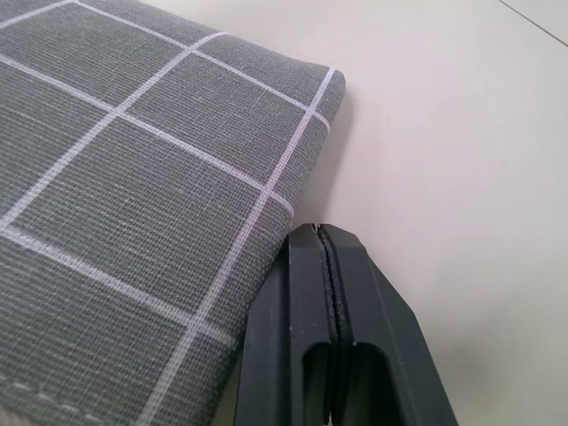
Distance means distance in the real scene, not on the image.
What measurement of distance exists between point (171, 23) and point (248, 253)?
8.9 centimetres

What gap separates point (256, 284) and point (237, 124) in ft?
0.148

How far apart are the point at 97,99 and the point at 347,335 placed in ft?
0.269

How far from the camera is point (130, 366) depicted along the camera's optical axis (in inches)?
2.44

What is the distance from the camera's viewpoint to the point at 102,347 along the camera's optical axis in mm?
62

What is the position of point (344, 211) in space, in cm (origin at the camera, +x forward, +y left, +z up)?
(11.0, -2.0, 0.0)

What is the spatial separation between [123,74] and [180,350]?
0.249 feet

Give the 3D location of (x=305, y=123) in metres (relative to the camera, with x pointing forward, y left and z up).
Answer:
(0.103, -0.008, 0.026)

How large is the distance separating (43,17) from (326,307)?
0.379ft

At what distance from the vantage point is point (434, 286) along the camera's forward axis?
0.100m

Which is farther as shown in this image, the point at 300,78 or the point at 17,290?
the point at 300,78

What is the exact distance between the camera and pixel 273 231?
82 mm

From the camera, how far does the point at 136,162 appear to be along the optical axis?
0.267 feet

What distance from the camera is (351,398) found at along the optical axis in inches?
2.37

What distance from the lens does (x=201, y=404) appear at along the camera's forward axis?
6.4 cm

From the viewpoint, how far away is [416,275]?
0.331 ft

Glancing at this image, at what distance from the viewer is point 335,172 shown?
117mm

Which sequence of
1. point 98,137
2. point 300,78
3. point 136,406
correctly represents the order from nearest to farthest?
point 136,406, point 98,137, point 300,78

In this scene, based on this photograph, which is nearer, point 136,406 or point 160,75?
point 136,406

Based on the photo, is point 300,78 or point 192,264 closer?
point 192,264

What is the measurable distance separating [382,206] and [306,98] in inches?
1.64

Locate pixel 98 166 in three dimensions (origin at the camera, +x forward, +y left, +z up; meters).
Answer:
(0.078, 0.041, 0.010)

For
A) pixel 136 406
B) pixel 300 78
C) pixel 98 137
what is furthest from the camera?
pixel 300 78
